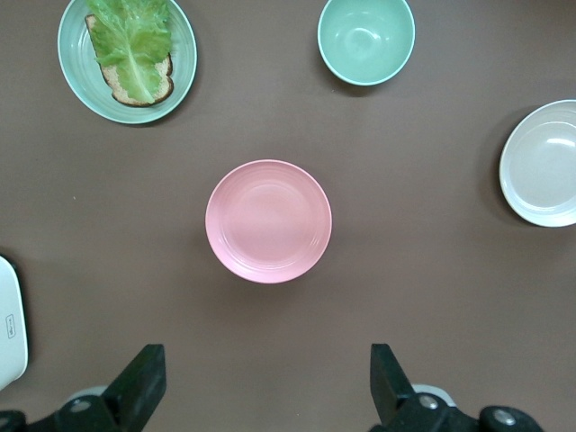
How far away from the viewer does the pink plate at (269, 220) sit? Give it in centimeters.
It's roughly 57.1 cm from the lens.

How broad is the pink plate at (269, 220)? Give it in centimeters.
Something like 19.8 cm.

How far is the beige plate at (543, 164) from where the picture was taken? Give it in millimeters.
It's about 556 mm away.

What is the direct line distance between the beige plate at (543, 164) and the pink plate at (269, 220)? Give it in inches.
The distance is about 17.7 in.

